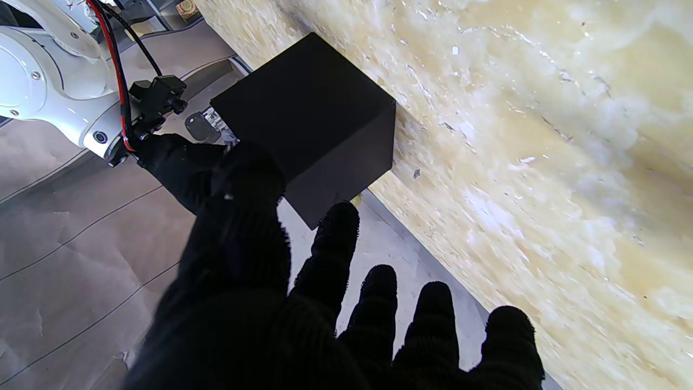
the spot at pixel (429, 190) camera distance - 37.4 centimeters
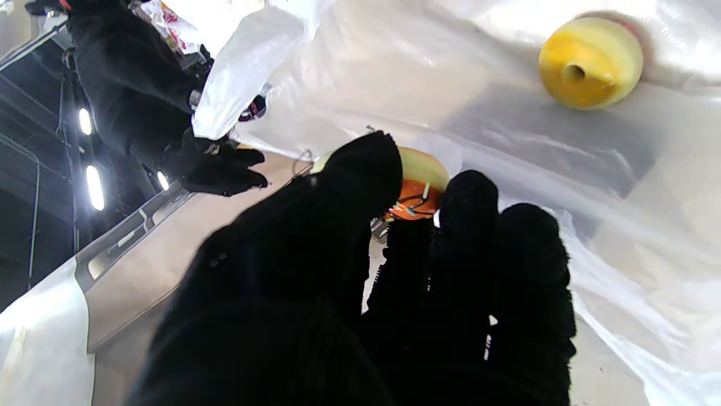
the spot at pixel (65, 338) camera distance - 82.1 centimeters
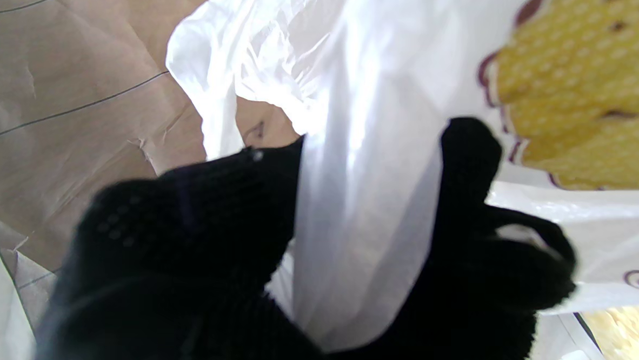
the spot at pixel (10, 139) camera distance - 43.2 centimeters
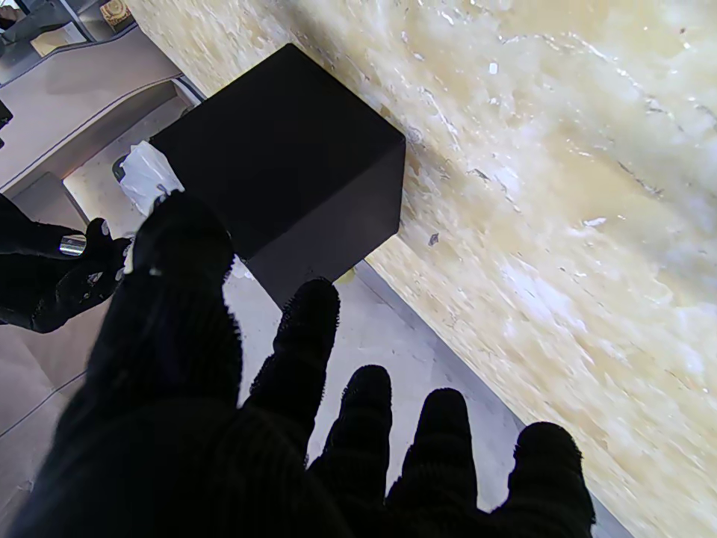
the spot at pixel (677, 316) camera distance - 21.4 centimeters
